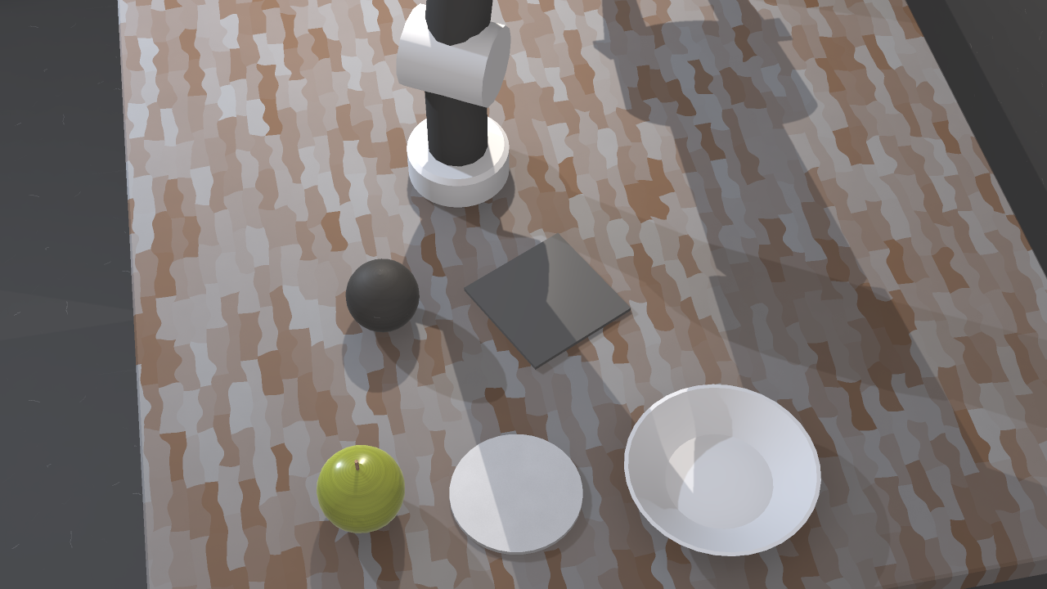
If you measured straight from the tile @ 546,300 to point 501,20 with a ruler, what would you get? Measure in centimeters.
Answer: 32.4 centimeters
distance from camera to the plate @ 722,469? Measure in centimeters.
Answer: 108.0 centimeters
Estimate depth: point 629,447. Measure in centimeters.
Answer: 106.8 centimeters
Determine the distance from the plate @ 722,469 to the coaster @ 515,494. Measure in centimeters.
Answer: 15.2 centimeters
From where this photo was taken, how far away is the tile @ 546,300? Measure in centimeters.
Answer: 117.1 centimeters
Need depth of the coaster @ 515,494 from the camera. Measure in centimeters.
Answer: 106.7 centimeters
